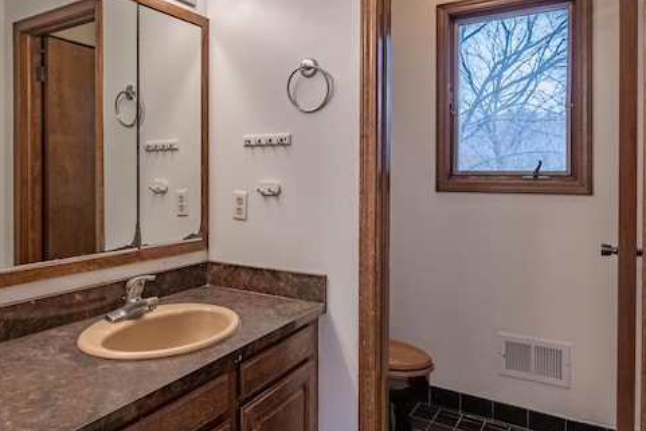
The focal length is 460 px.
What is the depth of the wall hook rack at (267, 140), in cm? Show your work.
Edge pixels: (242, 141), (291, 139)
True size ≈ 18.5 cm
Apparent size = √((291 − 242)² + (141 − 139)²) = 49 px
Depth = focal length × true size ÷ apparent size = 460 × 18.5 ÷ 49 = 173.7 cm
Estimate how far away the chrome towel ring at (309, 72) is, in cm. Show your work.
Edge pixels: (309, 58), (309, 114)
True size ≈ 19.9 cm
Apparent size = 114 − 58 = 56 px
Depth = focal length × true size ÷ apparent size = 460 × 19.9 ÷ 56 = 163.5 cm
